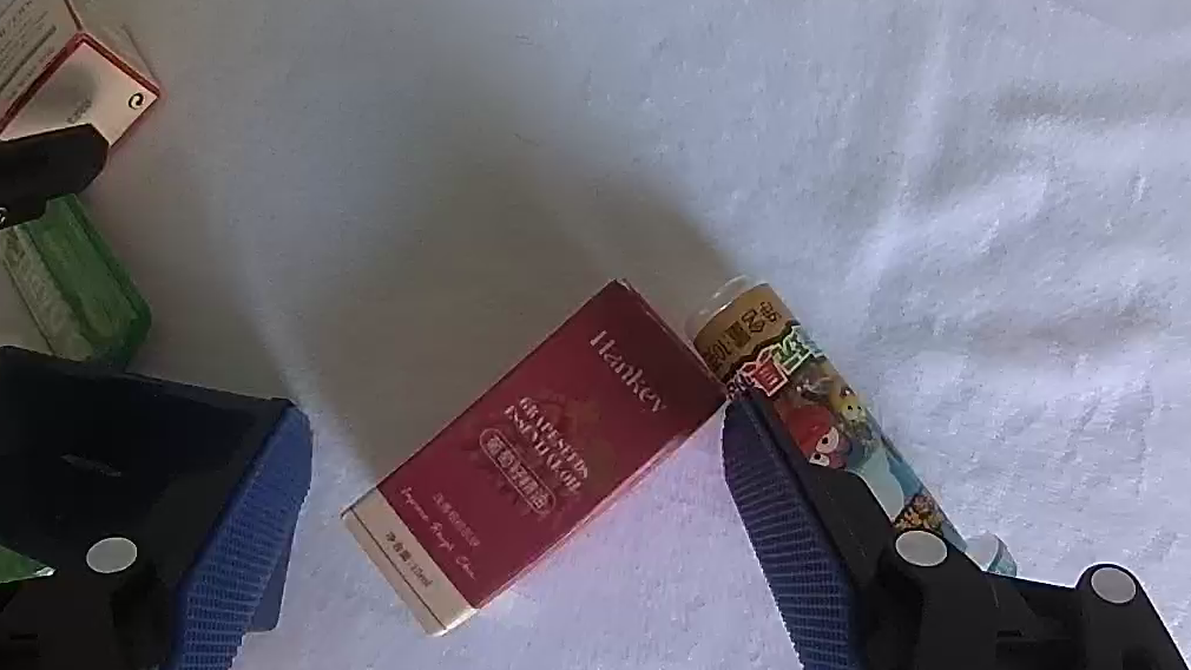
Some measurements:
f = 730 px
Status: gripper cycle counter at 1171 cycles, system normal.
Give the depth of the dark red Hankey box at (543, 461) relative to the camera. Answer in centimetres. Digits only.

11.4

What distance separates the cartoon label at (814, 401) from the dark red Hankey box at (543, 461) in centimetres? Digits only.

4.7

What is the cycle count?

1171 cycles

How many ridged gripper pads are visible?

There are two ridged gripper pads.

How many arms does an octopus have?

An octopus has eight arms.

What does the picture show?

A gripper with blue ridged pads is over a dark red Hankey box and a tube with a cartoon label on a white cloth, with a green item and another box at the left edge.

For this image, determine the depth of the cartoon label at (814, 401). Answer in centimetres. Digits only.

11.4

